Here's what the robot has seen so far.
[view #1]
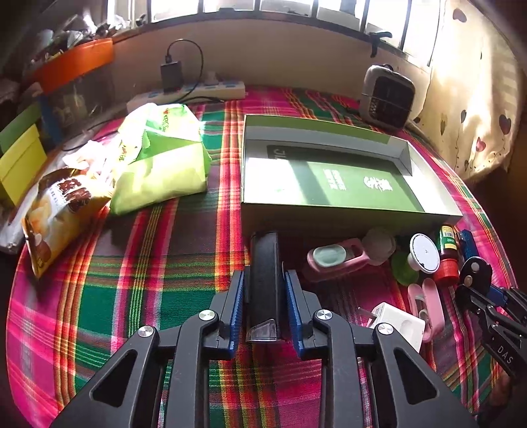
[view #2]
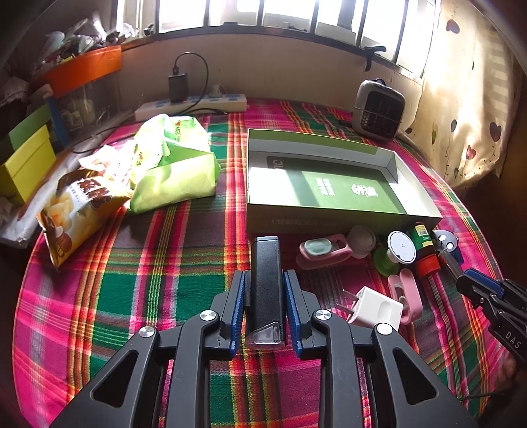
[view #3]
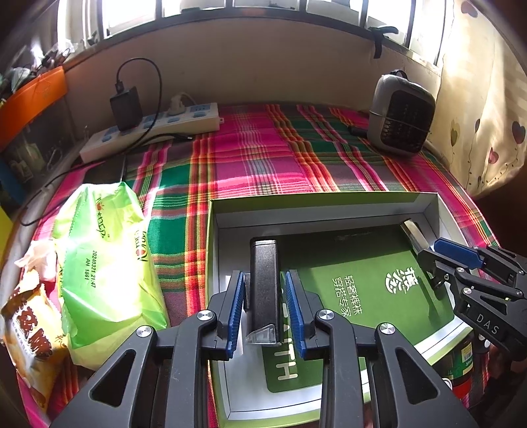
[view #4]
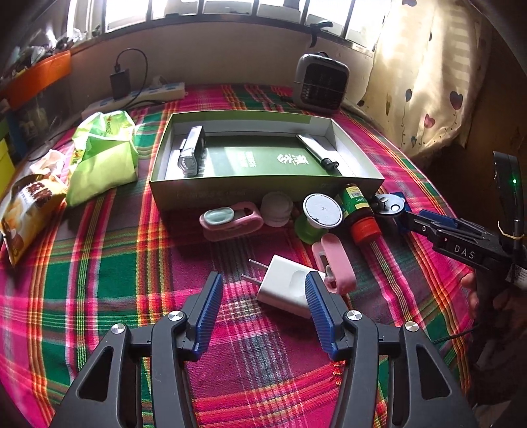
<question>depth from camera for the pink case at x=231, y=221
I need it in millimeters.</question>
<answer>151</answer>
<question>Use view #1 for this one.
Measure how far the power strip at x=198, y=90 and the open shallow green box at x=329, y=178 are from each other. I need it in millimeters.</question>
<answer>317</answer>
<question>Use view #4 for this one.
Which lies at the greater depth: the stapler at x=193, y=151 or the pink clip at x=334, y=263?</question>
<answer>stapler</answer>
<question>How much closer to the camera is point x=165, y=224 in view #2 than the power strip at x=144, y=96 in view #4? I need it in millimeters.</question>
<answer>136</answer>
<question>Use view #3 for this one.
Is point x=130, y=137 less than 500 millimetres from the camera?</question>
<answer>yes</answer>
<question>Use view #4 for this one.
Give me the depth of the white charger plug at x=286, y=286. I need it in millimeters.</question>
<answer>125</answer>
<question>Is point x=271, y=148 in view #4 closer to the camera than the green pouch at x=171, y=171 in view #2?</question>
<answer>no</answer>
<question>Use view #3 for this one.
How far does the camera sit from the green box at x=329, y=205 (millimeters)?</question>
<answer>161</answer>
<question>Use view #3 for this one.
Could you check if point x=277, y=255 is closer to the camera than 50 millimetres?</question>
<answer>no</answer>
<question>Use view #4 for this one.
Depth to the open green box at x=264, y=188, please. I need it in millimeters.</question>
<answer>173</answer>
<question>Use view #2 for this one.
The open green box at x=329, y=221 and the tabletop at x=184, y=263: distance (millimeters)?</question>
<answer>128</answer>
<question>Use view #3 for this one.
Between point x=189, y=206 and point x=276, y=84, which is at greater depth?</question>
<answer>point x=276, y=84</answer>
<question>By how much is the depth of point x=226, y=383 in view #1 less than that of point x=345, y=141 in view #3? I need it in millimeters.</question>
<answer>199</answer>
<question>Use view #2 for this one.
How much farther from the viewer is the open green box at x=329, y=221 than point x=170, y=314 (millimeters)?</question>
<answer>44</answer>
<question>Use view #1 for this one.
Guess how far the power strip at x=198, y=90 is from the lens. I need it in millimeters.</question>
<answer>324</answer>
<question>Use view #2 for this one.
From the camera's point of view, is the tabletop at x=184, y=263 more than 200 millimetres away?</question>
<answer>no</answer>
